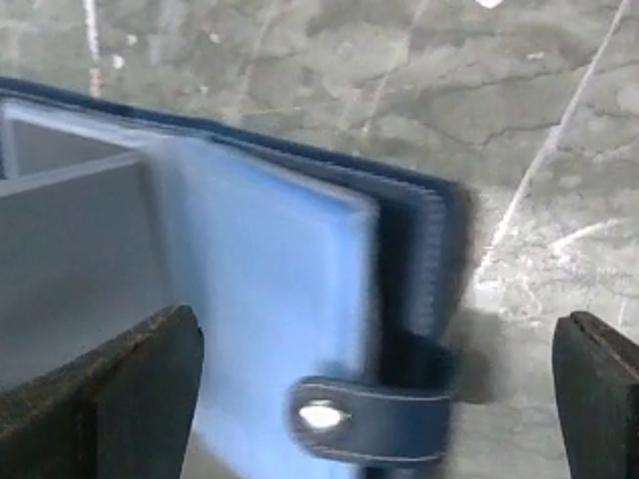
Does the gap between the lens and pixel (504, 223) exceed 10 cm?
Yep
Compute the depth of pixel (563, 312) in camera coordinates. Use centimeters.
Pixel (563, 312) sits about 18.1 cm away.
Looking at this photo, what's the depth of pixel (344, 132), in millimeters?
Close to 197 mm.
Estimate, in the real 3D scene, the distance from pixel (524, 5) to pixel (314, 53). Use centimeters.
Looks like 5.4 cm.
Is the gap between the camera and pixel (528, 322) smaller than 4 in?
Nope
